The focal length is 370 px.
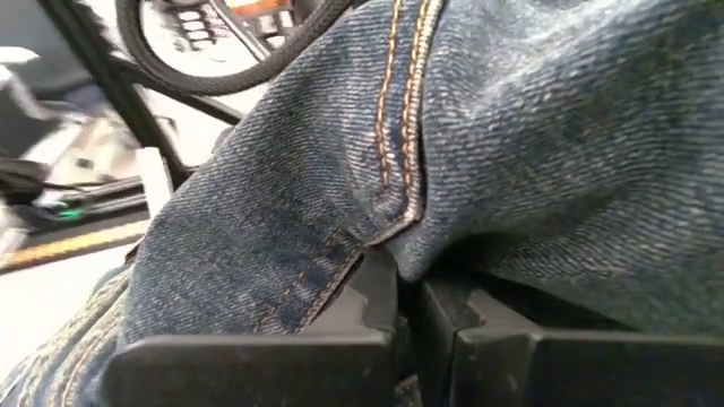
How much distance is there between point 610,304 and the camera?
0.244ft

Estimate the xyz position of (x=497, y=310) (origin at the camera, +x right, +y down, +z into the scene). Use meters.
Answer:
(0.024, 0.019, 0.066)

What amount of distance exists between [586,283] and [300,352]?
6.4 centimetres

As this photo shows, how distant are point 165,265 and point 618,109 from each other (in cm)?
11.2

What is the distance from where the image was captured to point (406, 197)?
77 millimetres

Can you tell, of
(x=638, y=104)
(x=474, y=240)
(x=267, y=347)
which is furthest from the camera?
(x=474, y=240)

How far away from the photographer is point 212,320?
0.106m

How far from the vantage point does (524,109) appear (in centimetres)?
6.1

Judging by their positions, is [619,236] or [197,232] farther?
[197,232]

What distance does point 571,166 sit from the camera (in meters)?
0.065

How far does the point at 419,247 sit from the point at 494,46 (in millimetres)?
42

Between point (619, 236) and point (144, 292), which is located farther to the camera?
point (144, 292)

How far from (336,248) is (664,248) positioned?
0.230ft

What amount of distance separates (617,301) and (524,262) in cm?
1.9

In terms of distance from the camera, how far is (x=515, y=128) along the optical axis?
62 mm

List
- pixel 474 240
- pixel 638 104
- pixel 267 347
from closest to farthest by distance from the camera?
1. pixel 267 347
2. pixel 638 104
3. pixel 474 240

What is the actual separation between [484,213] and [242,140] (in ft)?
0.194

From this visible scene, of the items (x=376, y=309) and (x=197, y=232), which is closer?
(x=376, y=309)

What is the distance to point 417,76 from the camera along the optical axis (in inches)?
2.83

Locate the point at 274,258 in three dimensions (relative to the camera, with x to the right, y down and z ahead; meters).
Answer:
(-0.025, 0.015, 0.103)

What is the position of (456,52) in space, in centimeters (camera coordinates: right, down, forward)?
(1.8, -2.9, 6.8)

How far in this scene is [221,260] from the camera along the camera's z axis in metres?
0.103

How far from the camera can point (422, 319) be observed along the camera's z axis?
0.272ft
